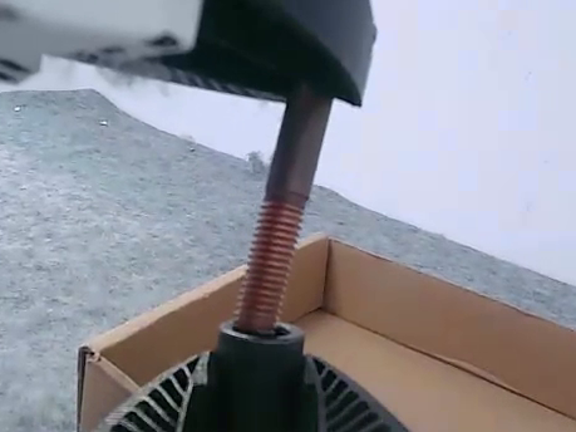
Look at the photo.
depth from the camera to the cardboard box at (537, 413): 24.5 centimeters
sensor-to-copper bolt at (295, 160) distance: 11.0 centimeters
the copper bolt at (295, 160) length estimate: 4.9 centimeters
